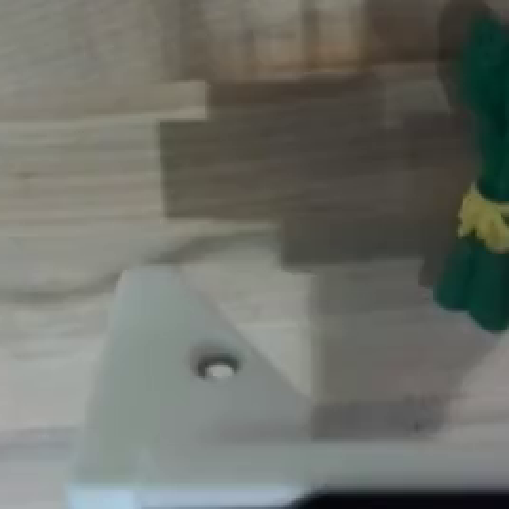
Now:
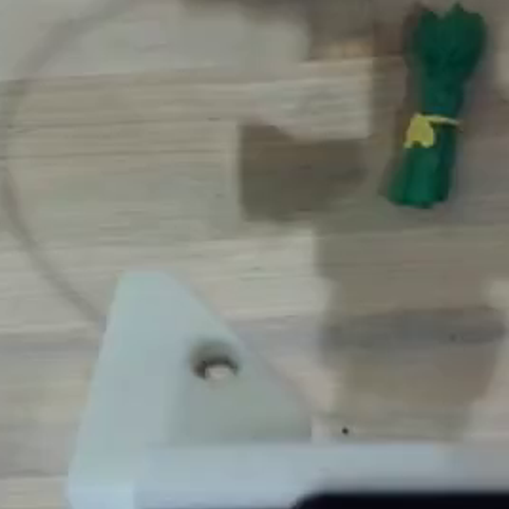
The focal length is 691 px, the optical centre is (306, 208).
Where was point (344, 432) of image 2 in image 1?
out of view
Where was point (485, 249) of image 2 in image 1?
hidden
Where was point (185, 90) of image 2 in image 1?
out of view
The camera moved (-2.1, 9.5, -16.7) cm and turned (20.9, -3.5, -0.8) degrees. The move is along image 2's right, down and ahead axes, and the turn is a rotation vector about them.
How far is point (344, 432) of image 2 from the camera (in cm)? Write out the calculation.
Match in image 1: out of view, so can't triangulate
Estimated depth ~ 38.5 cm
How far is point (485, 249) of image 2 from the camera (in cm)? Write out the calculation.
Match in image 1: hidden, so can't triangulate
Estimated depth ~ 37.3 cm
